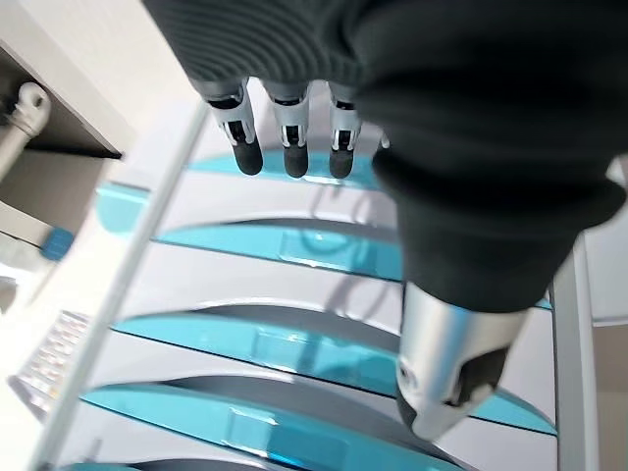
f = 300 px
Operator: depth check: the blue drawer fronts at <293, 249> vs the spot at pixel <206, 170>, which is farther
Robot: the spot at pixel <206, 170>
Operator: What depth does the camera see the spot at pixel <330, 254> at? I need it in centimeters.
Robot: 29 centimeters
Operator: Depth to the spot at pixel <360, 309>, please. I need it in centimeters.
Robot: 26 centimeters
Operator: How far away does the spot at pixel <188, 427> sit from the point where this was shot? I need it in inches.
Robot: 10 inches
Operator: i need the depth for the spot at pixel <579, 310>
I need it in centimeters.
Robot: 24 centimeters
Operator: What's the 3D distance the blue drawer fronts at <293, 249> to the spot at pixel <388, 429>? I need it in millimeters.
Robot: 171 millimeters
